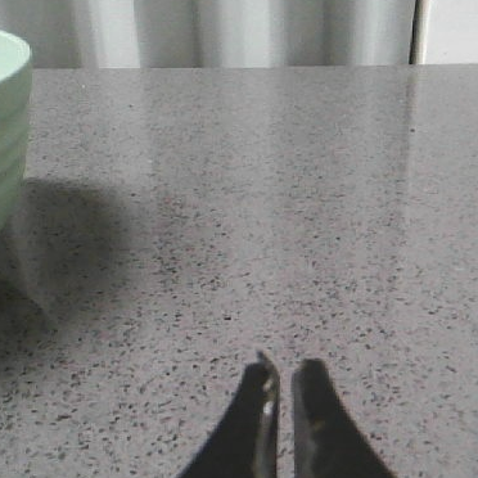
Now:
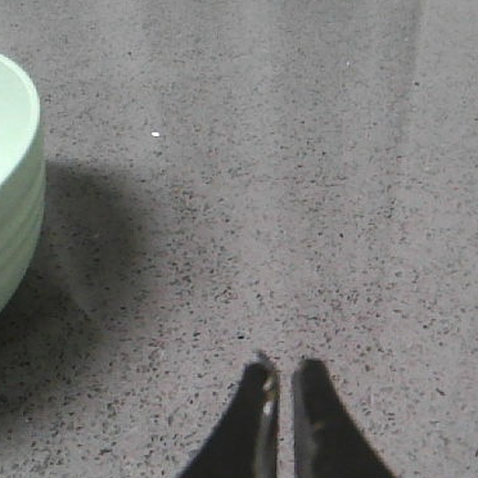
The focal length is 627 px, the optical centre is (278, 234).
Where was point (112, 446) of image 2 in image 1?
[72, 412]
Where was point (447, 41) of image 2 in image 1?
[441, 103]
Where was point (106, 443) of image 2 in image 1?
[65, 410]
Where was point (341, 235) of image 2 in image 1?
[338, 238]
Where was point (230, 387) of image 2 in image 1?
[213, 362]
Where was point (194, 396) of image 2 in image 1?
[172, 368]
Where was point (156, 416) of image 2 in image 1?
[126, 386]
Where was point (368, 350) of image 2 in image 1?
[368, 331]
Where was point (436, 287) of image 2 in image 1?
[441, 280]
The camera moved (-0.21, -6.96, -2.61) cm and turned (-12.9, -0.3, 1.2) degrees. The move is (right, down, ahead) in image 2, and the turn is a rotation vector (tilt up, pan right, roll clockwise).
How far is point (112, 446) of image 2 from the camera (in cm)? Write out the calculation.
Same point in image 1: (72, 412)
Lens distortion: small
Corrected for the turn = (72, 412) rotated by (12.9, 0.3, -1.2) degrees = (85, 270)
Shift in y = 270 - 446 = -176 px
Pixels from centre = 270 - 234 = 36 px
Depth = (focal length × move down - pixels from centre × move ahead) / shift = (627 × (-6.96) - 36 × (-2.61)) / (-176) = (-4363.92 - (-93.96)) / (-176) = -4269.96 / (-176) = 24.3 cm
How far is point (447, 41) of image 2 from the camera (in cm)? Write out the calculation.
Same point in image 1: (441, 103)
Lens distortion: small
Corrected for the turn = (441, 103) rotated by (12.9, 0.3, -1.2) degrees = (453, -59)
Shift in y = -59 - 41 = -100 px
Pixels from centre = -59 - 234 = -293 px
Depth = (focal length × move down - pixels from centre × move ahead) / shift = (627 × (-6.96) - (-293) × (-2.61)) / (-100) = (-4363.92 - 764.73) / (-100) = -5128.65 / (-100) = 51.3 cm
